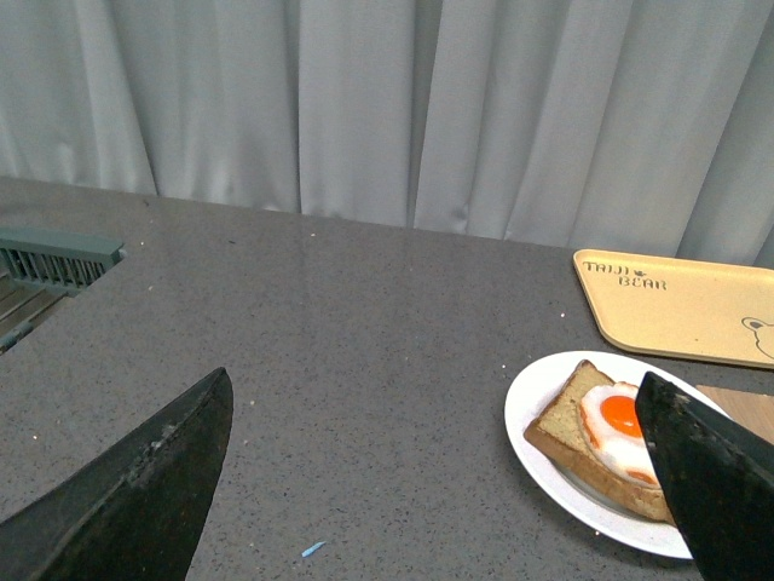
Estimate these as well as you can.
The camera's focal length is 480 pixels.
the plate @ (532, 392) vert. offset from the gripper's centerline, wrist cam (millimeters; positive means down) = 226
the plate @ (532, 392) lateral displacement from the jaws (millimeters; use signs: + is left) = -123
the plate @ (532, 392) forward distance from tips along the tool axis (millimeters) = 256
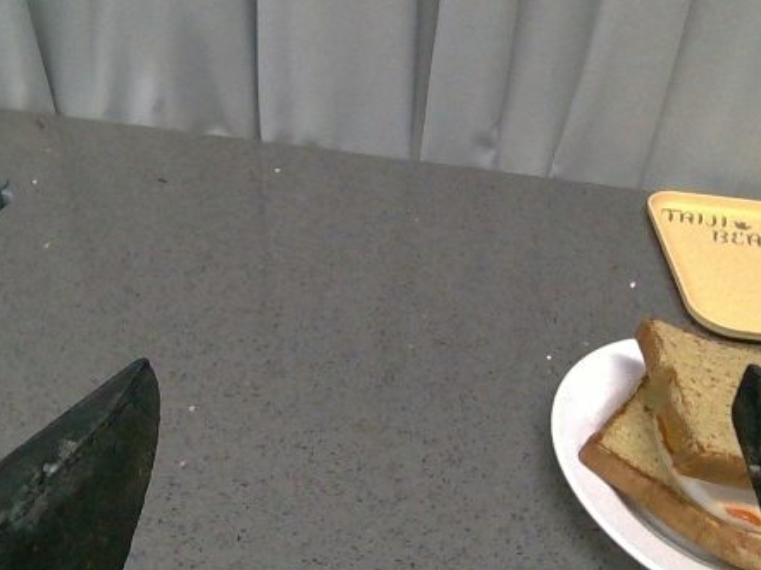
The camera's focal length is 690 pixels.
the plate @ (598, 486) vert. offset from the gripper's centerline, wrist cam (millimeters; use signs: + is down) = 232
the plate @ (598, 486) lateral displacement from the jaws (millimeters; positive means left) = -112
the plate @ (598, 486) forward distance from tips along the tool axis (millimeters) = 187
